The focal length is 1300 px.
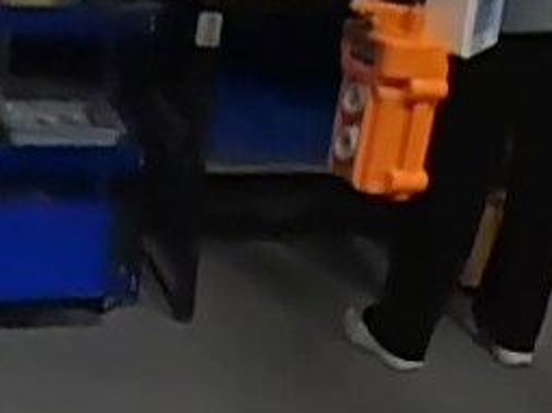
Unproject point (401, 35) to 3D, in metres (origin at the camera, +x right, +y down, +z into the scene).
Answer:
(0.071, -0.097, 0.750)

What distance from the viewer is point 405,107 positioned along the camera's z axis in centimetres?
77.2

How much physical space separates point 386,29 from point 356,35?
24 mm

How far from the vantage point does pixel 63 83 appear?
252.7 cm

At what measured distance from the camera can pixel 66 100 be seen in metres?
2.512

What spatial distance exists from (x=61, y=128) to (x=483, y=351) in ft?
3.075

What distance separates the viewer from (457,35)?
0.776m

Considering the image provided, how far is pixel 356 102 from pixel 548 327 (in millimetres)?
1979

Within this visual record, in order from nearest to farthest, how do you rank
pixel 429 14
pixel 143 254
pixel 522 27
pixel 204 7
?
pixel 429 14 → pixel 522 27 → pixel 204 7 → pixel 143 254

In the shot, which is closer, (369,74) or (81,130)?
(369,74)

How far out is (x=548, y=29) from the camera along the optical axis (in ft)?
7.338

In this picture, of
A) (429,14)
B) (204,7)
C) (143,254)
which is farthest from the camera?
(143,254)

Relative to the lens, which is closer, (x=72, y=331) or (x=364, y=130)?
(x=364, y=130)

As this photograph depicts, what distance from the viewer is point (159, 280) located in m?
2.631

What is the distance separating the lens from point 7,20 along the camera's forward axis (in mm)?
2421

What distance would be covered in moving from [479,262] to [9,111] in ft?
3.288

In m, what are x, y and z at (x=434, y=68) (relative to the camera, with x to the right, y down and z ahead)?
(0.092, -0.081, 0.774)

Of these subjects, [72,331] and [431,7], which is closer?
[431,7]

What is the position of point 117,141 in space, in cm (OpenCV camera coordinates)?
(-29.3, -12.1, 240.2)

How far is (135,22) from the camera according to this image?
240.8 centimetres

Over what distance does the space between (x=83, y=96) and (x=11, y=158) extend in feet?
0.705

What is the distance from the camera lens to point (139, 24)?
2425mm

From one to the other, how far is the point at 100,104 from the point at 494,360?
35.67 inches
